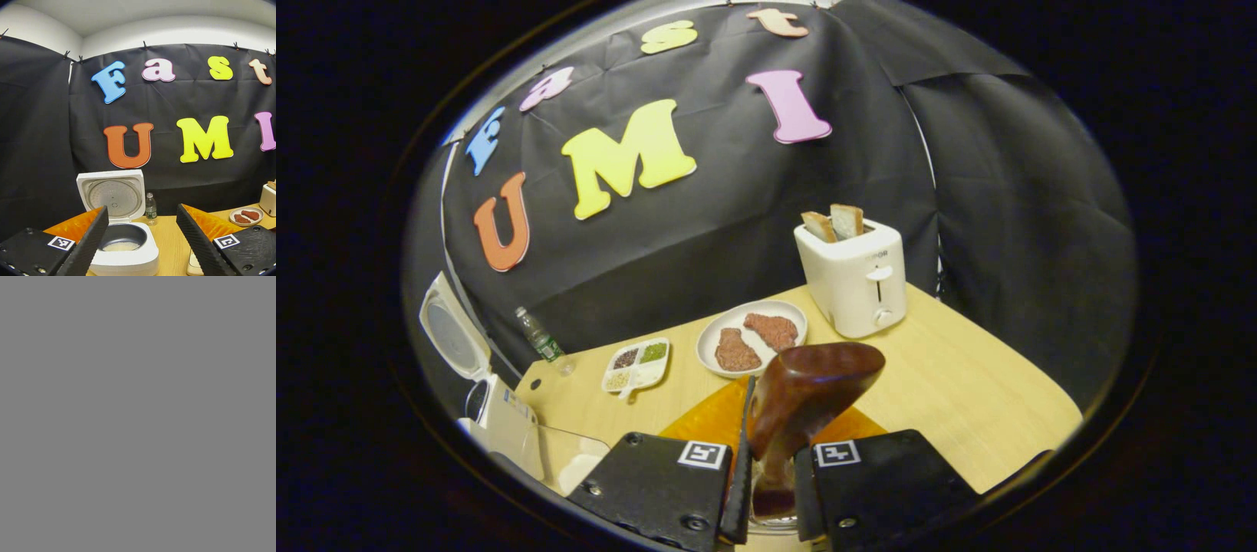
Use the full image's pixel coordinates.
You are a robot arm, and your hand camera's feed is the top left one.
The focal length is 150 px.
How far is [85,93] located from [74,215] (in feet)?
3.121

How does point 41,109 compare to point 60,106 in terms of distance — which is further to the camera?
point 60,106

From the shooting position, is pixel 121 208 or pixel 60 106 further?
pixel 60 106

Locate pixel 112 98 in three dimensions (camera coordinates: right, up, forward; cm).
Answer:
(-16.9, 29.1, 90.5)

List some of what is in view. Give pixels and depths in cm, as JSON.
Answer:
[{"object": "open rice cooker", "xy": [122, 233], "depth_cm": 44.9}, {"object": "table", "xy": [170, 251], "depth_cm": 37.0}]

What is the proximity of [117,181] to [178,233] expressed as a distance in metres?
0.393

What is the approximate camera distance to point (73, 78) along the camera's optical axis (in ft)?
3.090

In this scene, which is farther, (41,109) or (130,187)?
(41,109)

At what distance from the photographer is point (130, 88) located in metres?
0.894

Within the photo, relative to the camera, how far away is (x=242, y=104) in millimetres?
733

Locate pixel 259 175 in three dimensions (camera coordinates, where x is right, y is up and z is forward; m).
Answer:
(0.812, -0.283, 0.688)

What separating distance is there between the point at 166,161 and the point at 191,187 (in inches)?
9.28

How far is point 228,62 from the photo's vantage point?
767 millimetres

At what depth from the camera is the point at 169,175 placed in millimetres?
798

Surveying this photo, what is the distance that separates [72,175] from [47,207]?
29.6cm

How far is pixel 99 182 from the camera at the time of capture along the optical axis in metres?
0.443

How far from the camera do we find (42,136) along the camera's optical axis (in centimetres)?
71.3

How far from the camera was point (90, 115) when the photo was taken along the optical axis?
919 mm
